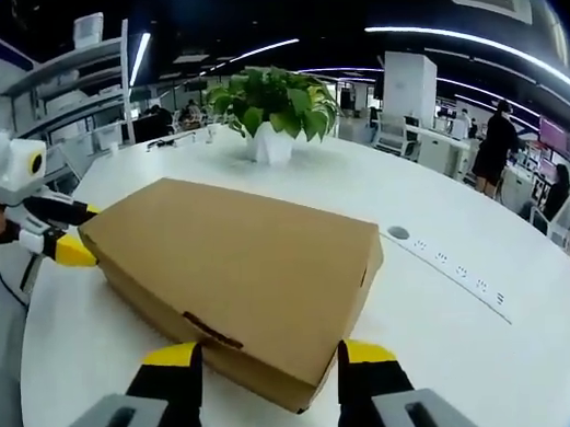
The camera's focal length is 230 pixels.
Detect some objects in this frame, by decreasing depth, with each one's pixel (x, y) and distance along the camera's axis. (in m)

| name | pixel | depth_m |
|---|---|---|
| white chair | [392, 135] | 2.585 |
| green potted plant | [270, 107] | 0.523 |

